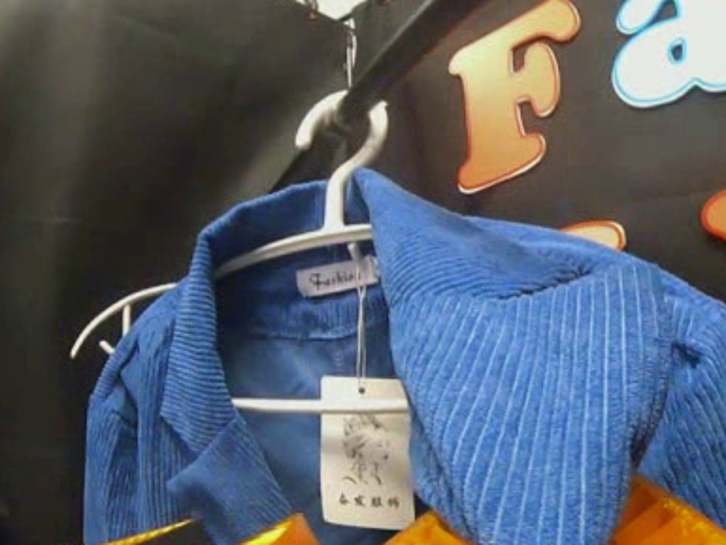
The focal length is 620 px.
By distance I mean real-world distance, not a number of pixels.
Please compute the straight-line distance between the point at [325, 398] and the point at [346, 315]. Answer in a sentence.
It's about 0.054 meters.
In this picture, how far from the camera is the point at [687, 402]? Answer in a sentence.
Its depth is about 0.144 meters.
Is the point at [59, 51] more than 2 meters from where the picture was taken?
No
How much distance lies between the point at [687, 402] and the point at [59, 51], point to point? Tell me briefly.
1.032 meters
How far is the point at [251, 149] from me, looking through this camera? Answer in a sentence.
It's roughly 1.042 meters from the lens.
What's the length of the vector from the point at [304, 70] to the point at [419, 346]? Answer in a sentence.
That's roughly 1.053 meters.
